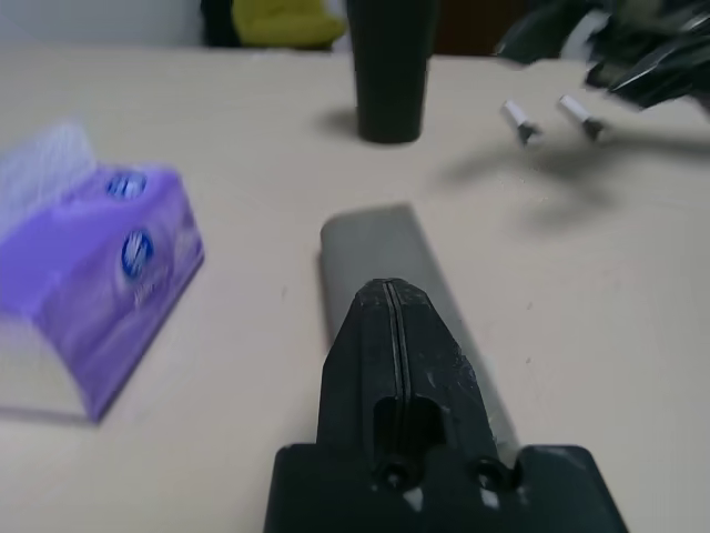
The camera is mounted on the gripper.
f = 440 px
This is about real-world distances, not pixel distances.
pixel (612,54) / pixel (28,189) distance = 35cm
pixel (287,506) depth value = 6cm
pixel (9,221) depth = 20cm
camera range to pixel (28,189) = 21cm
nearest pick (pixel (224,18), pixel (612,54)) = Pixel (612,54)
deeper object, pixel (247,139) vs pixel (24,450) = Pixel (247,139)
